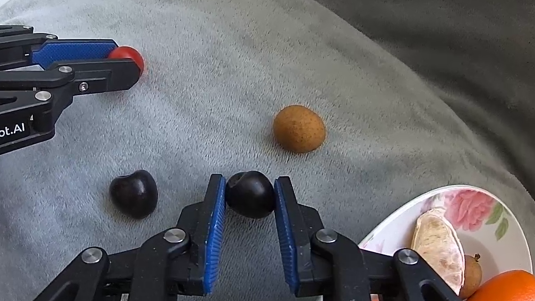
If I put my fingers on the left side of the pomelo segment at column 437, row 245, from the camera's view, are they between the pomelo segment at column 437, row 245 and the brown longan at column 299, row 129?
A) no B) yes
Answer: B) yes
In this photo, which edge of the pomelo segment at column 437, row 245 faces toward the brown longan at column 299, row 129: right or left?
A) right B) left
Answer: B) left
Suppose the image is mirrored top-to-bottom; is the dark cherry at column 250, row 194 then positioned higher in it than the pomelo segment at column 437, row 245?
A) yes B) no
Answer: B) no
